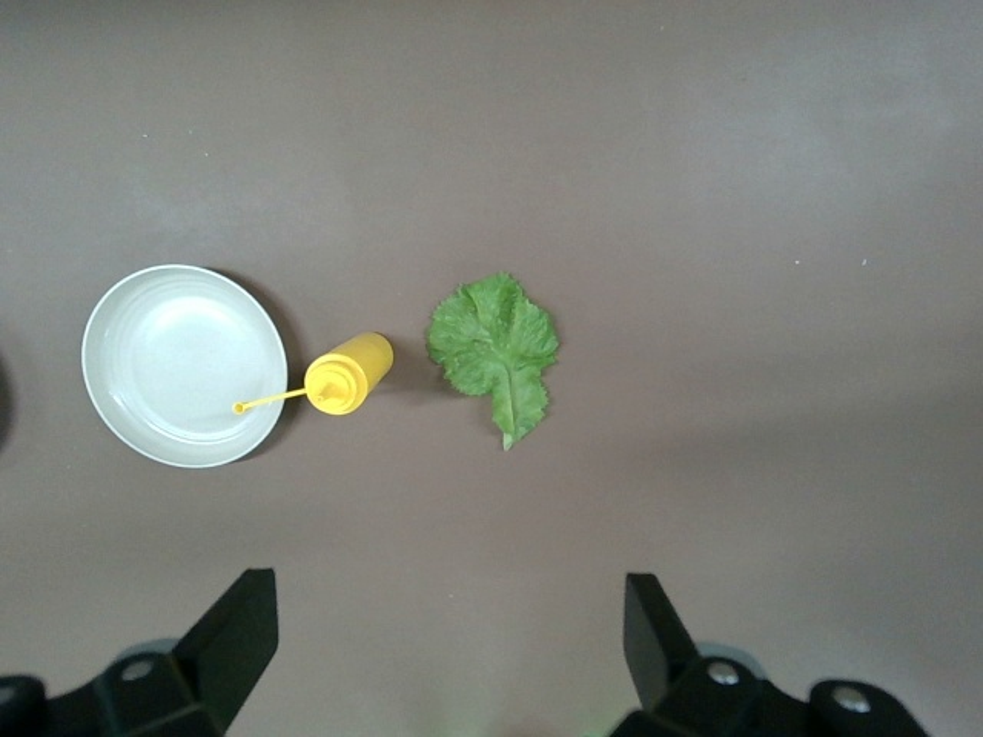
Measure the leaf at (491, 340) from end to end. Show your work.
True size ≈ 14.1 cm
Edges: (453, 294), (546, 405)
Apparent size = √((546 - 453)² + (405 - 294)²) = 145 px
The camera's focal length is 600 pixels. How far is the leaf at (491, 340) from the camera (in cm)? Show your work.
Distance = focal length · true size / apparent size = 600 · 14.1 / 145 = 58.3 cm
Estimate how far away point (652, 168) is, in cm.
55.0
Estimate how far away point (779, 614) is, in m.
0.635
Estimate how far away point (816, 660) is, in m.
0.646
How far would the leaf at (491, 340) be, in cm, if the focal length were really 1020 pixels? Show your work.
Distance = focal length · true size / apparent size = 1020 · 14.1 / 145 = 99.2 cm
